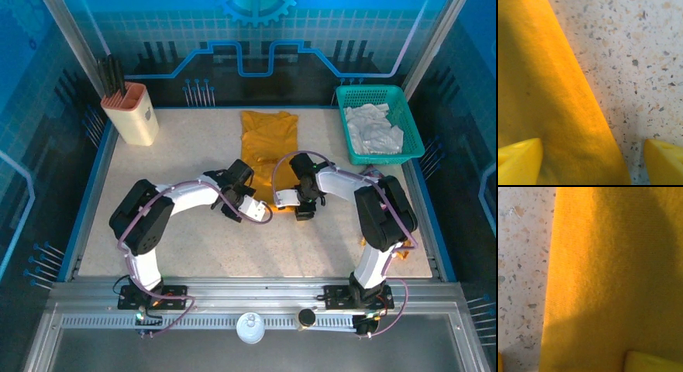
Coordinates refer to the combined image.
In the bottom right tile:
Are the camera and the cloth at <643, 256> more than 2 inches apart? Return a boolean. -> True
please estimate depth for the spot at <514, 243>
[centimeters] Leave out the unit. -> 7.4
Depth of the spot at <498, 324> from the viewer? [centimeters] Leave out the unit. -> 8.1
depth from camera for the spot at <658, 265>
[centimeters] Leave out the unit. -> 8.6
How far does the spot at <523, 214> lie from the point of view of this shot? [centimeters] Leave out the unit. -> 7.2
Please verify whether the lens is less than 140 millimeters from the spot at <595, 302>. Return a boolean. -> True
